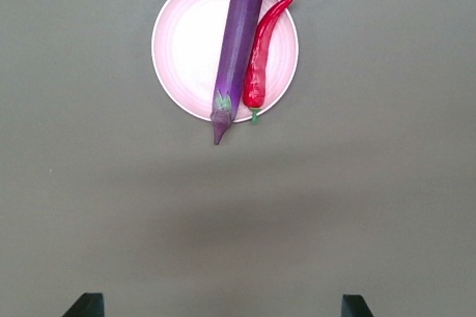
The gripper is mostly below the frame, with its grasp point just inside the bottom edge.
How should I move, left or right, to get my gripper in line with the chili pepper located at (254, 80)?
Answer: Right.
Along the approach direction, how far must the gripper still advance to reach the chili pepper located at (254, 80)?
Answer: Roughly 38.8 cm.
